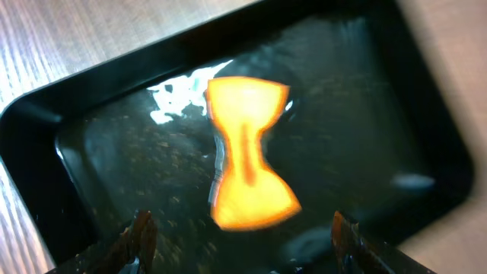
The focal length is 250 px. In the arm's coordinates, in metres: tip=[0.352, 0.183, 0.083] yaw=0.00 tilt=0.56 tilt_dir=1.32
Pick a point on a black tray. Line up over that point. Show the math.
Black tray: at (30, 122)
Going straight down, the gripper lands at: (226, 199)
Gap right in the picture ≈ -0.120 m
Gap up in the picture ≈ 0.046 m
Picture right, in the arm's axes = (cos(yaw), sin(yaw)) = (cos(0.00), sin(0.00)) = (1.000, 0.000)
Picture up, in the arm's axes = (-sin(yaw), cos(yaw)) = (0.000, 1.000)
Move = gap right × picture right + gap up × picture up = -0.120 × (1.000, 0.000) + 0.046 × (0.000, 1.000) = (-0.120, 0.046) m
Goal = tip + move = (0.352, 0.183) + (-0.120, 0.046) = (0.232, 0.229) m
Distance to move = √((-0.120)² + 0.046²) = 0.129 m
Lined up before the move (within 0.02 m)? 0.129 ≥ 0.02, so no
